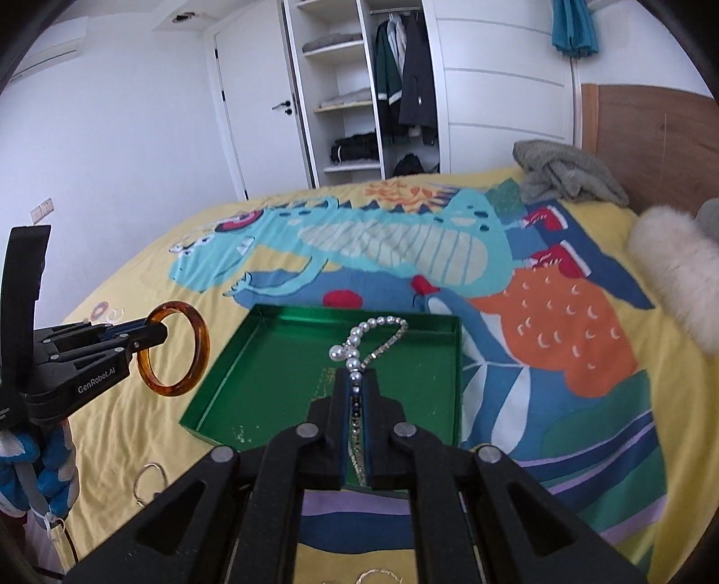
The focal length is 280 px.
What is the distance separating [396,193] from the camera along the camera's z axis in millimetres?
849

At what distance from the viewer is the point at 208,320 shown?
448mm

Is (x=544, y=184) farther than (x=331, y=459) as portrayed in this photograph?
Yes

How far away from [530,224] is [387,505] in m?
0.594

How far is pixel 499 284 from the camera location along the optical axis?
40.6 centimetres

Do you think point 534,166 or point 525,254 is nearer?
point 525,254

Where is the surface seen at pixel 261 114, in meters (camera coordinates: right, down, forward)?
(-0.722, -1.444, 1.671)

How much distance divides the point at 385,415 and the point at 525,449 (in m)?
0.215

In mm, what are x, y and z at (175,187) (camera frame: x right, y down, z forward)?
(-1411, -901, 1693)

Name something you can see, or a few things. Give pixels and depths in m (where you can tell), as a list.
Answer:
- tray (233,359): 0.357 m
- blue-and-white glove (55,453)
- bangle (174,349)
- wooden headboard (651,139)

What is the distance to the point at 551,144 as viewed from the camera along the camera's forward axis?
50.6 cm

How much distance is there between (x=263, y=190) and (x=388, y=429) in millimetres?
2478

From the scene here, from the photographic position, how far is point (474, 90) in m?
0.926

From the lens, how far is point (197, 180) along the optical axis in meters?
1.873

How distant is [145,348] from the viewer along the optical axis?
0.168 meters

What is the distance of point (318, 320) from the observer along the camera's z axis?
15.47 inches

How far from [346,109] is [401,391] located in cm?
189.6

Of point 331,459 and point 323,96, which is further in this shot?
point 323,96
